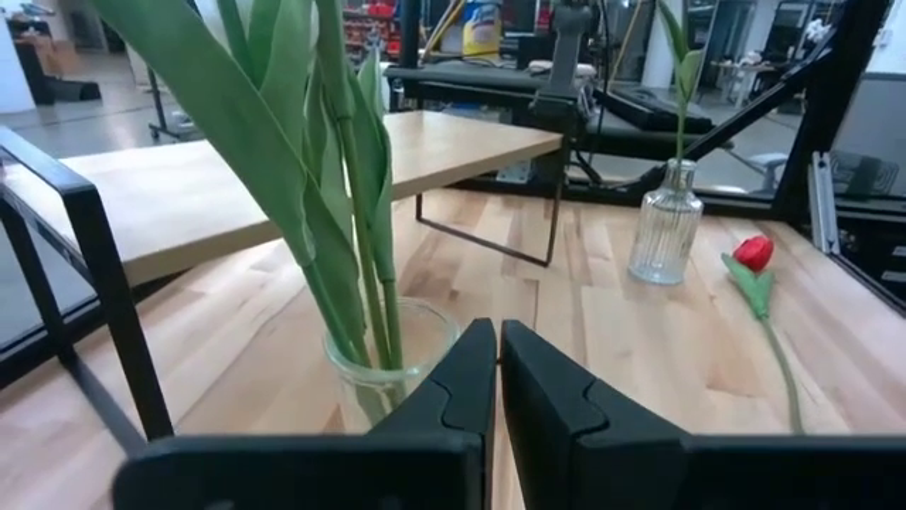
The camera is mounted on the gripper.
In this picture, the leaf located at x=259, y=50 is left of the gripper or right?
left
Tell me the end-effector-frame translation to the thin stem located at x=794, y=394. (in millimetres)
right 249 mm, down 161 mm, forward 196 mm
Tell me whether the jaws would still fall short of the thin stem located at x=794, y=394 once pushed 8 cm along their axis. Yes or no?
yes
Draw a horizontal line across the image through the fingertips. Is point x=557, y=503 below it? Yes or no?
yes
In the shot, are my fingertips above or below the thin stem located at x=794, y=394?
above
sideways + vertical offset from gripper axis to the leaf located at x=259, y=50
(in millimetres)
left 64 mm, up 67 mm
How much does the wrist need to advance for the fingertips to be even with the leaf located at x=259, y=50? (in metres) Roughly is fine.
0.04 m
